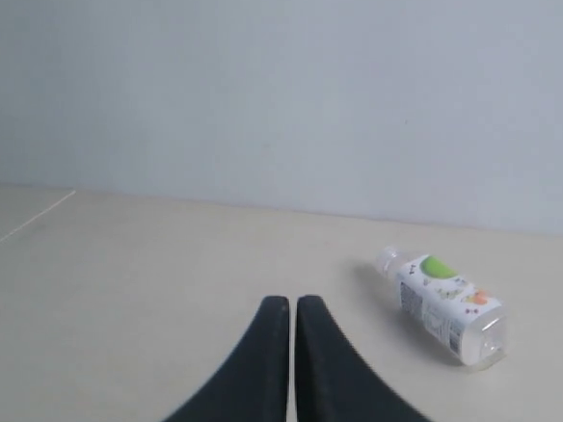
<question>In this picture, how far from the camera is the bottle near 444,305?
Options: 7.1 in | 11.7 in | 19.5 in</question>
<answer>19.5 in</answer>
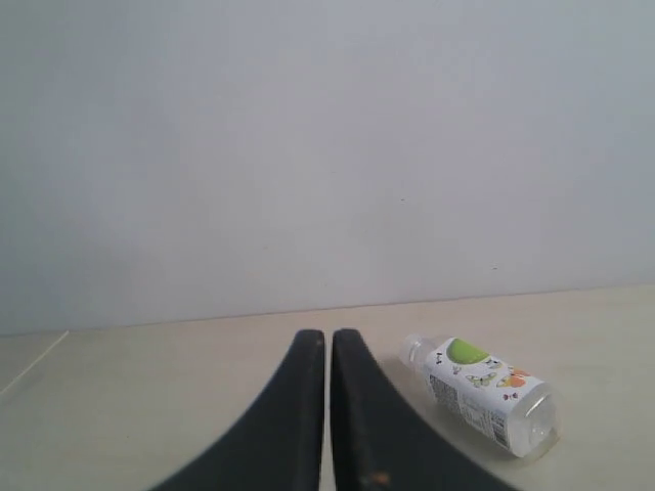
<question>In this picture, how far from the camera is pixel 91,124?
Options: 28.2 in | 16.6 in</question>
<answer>28.2 in</answer>
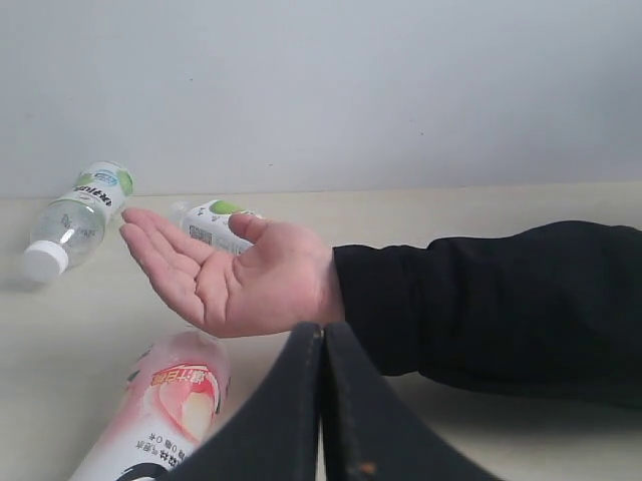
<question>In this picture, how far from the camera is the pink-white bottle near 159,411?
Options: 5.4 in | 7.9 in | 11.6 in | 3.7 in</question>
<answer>11.6 in</answer>
